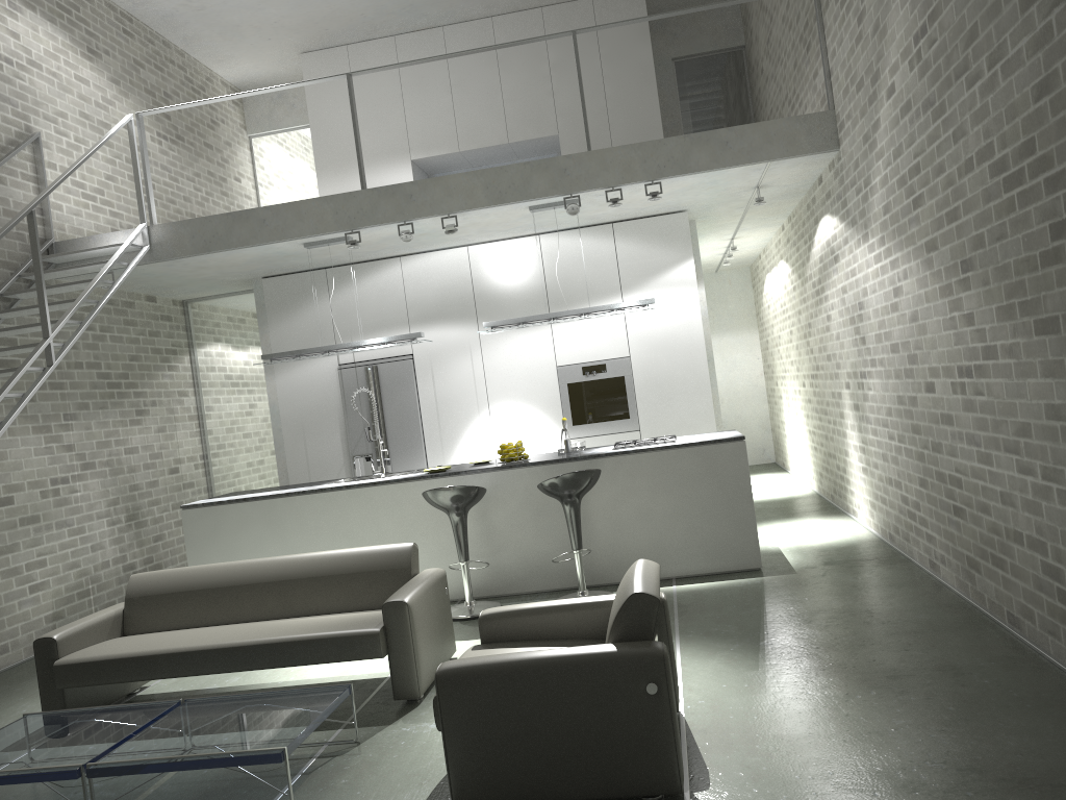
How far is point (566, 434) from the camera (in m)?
7.405
